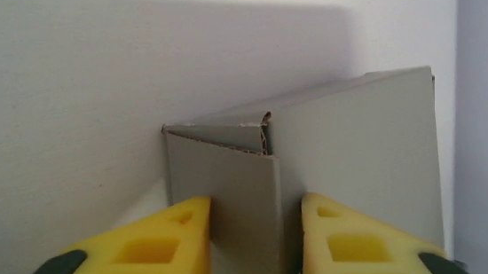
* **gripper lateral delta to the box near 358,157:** Right 0.04 metres
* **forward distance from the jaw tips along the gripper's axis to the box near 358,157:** 0.03 metres
